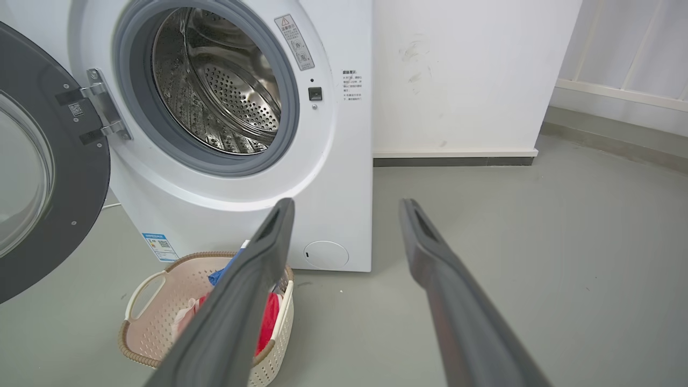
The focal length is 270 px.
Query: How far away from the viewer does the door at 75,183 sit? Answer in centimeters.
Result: It's 46.6 centimeters away.
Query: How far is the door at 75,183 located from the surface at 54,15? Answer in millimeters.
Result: Straight line: 282 millimeters.
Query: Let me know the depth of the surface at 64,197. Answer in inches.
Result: 17.9 inches, roughly.
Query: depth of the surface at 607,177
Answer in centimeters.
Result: Roughly 101.7 centimeters from the viewpoint.
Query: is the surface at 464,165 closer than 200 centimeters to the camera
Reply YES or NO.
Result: YES
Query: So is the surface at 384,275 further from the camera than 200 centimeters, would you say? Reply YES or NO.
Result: NO
